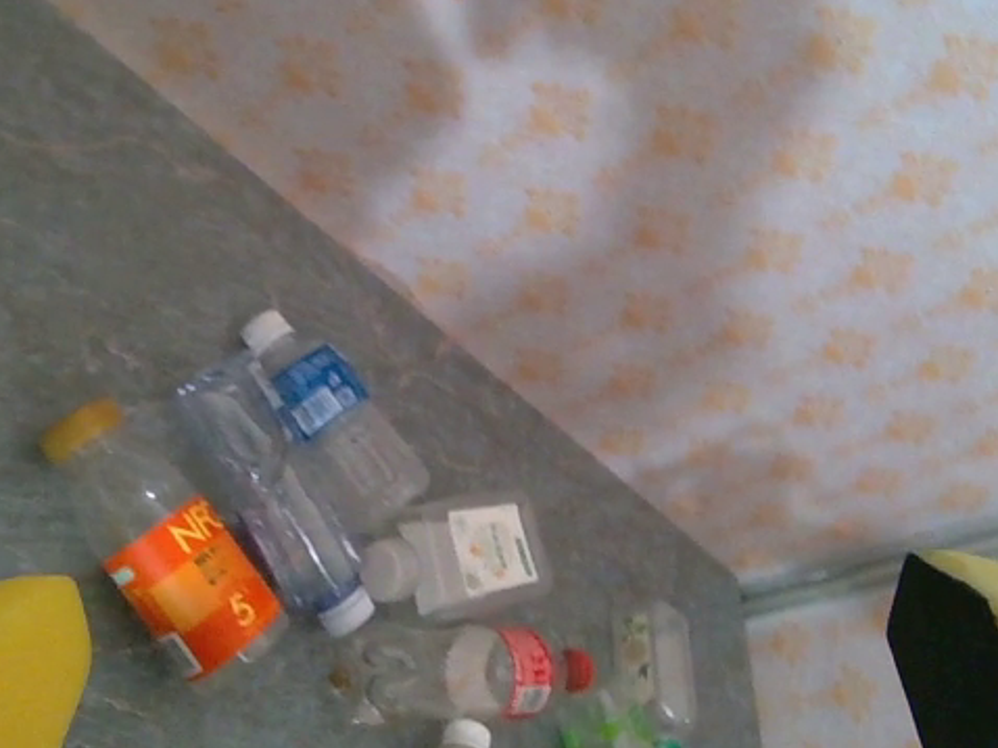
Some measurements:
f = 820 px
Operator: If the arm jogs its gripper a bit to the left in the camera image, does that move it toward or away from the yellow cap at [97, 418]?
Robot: toward
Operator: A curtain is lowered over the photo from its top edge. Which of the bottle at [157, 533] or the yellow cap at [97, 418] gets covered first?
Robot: the yellow cap
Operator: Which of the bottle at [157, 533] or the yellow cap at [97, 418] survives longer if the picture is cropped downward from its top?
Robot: the bottle
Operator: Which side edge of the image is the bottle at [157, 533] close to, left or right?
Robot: left
